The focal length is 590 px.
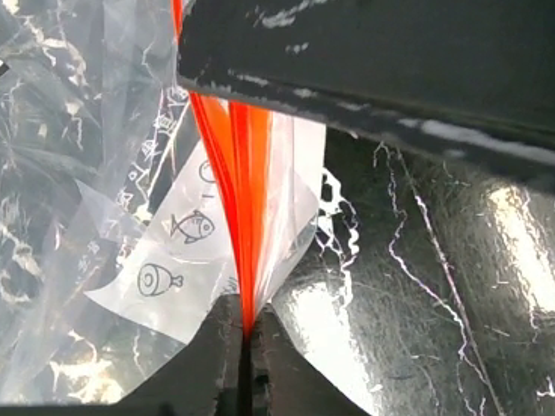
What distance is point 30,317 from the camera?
0.301m

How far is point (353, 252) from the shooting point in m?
0.321

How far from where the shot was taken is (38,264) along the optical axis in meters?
0.305

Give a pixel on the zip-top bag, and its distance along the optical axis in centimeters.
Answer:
(61,178), 31.3 centimeters

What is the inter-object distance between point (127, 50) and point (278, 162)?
8.58 inches

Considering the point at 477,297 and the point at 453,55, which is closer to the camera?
the point at 453,55

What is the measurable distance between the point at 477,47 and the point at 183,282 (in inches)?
10.28

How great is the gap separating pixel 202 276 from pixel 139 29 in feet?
0.466

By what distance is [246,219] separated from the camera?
0.130 metres

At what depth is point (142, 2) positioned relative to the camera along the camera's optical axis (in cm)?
33.2

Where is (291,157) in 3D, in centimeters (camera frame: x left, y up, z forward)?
(-0.3, 1.2, 14.5)

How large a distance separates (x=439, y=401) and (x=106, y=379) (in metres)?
0.177

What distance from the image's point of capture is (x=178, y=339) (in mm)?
305

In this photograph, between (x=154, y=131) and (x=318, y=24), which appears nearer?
(x=318, y=24)

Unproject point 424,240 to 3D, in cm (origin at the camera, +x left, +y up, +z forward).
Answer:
(-8.0, -1.8, 32.5)

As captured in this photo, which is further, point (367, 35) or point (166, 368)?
point (166, 368)

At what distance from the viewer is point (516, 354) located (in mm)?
319

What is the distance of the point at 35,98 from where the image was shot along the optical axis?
31.9 centimetres
